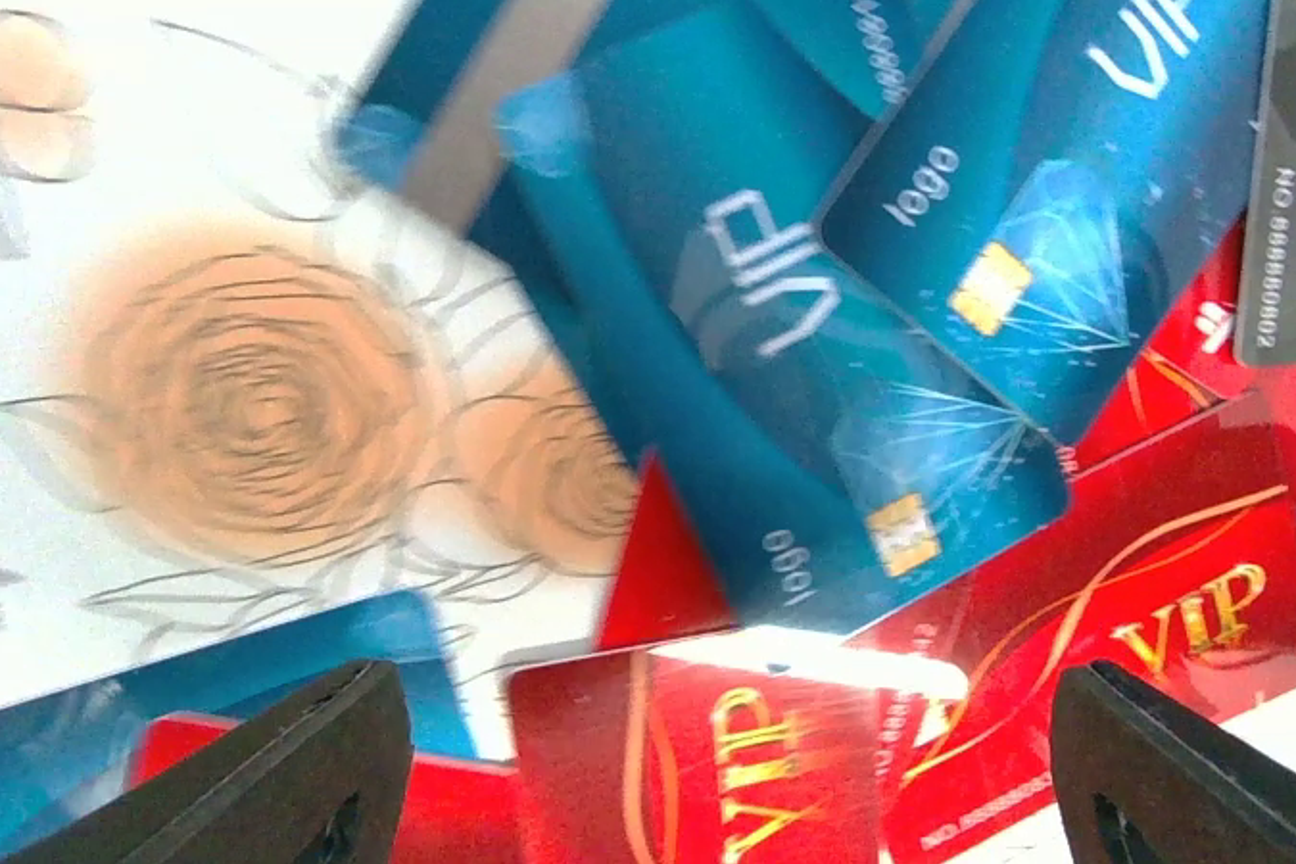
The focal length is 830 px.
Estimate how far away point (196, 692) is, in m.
0.104
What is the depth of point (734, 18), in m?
0.102
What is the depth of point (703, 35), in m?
0.101
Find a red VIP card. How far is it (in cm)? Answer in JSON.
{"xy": [694, 757], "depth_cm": 12.2}
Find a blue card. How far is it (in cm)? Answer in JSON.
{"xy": [1033, 214], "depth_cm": 11.5}
